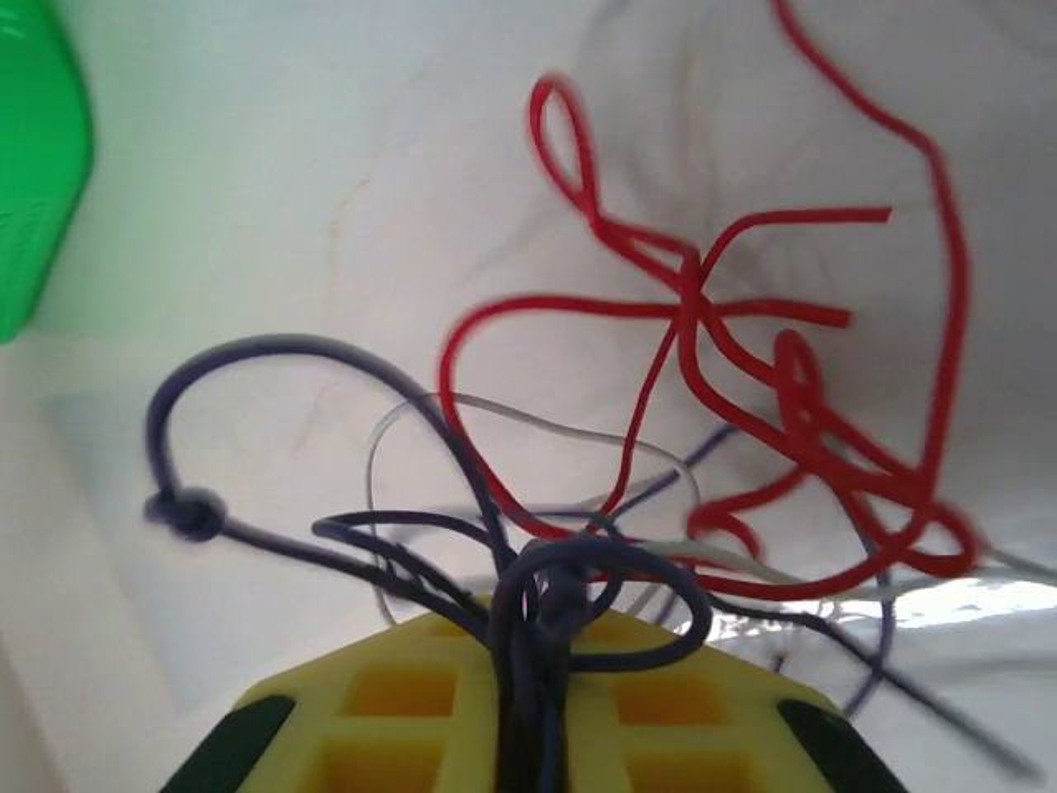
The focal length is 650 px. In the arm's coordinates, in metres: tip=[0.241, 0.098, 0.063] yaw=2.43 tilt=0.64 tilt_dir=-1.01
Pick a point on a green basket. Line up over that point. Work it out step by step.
Green basket: at (45, 124)
Where the gripper would land: (682, 499)
Error right in the image ≈ -0.240 m
Error up in the image ≈ 0.087 m
Image right, in the arm's axes = (cos(yaw), sin(yaw)) = (cos(2.43), sin(2.43)) = (-0.757, 0.653)
Image up, in the arm's axes = (-sin(yaw), cos(yaw)) = (-0.653, -0.757)
Move = error right · image right + error up · image up = -0.240 · (-0.757, 0.653) + 0.087 · (-0.653, -0.757) = (0.125, -0.223) m
New position = tip + move = (0.241, 0.098) + (0.125, -0.223) = (0.366, -0.125) m
Distance to move = √(0.125² + (-0.223)²) = 0.256 m
Lined up already (within 0.02 m)? 0.256 ≥ 0.02, so no
